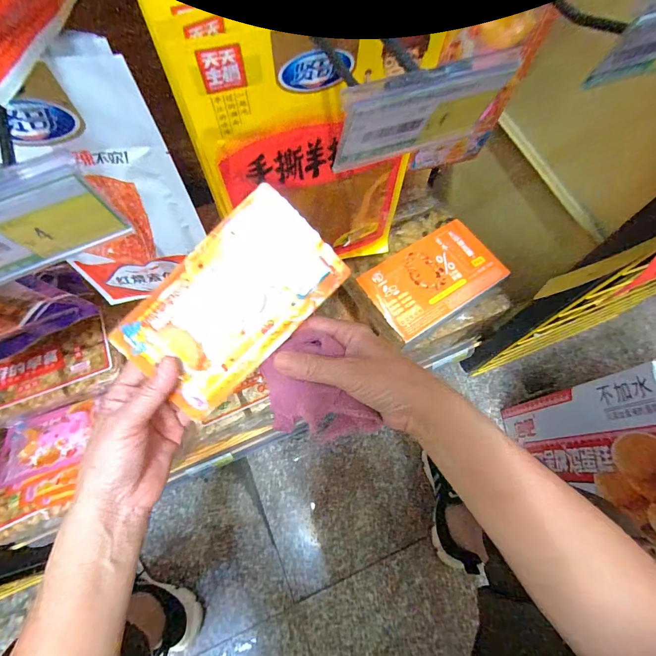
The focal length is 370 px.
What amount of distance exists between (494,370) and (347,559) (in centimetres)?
49.8

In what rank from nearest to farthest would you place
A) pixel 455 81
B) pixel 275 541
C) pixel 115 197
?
1. pixel 455 81
2. pixel 115 197
3. pixel 275 541

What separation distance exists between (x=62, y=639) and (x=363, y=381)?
0.254 meters

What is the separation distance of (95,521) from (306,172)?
0.303 meters

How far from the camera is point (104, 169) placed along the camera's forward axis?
0.867 feet

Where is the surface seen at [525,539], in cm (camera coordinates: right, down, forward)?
(13.5, 14.5, 25.2)

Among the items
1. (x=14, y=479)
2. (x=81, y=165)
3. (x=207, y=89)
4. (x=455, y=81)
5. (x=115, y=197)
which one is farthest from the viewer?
(x=14, y=479)

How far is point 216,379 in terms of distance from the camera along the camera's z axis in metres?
0.294

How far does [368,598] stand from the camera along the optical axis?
0.675 metres

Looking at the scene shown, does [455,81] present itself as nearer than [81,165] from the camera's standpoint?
Yes

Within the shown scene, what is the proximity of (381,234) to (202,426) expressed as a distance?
38.1cm

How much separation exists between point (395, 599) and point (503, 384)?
1.590 feet

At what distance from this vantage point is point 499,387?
2.699ft

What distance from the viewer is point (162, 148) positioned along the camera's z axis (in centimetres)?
25.4

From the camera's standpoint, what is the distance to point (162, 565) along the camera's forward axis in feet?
2.279

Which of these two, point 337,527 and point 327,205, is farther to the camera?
point 337,527

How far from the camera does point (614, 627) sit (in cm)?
23.1

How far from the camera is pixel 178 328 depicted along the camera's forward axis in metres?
0.291

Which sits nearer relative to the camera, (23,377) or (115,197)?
(115,197)

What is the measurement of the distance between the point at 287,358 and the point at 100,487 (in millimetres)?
152

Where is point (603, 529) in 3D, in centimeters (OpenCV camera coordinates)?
(18.3, 13.4, 24.5)

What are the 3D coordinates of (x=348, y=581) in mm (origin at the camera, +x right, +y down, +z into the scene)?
(38, 468, 681)

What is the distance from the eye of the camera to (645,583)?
23.1 cm
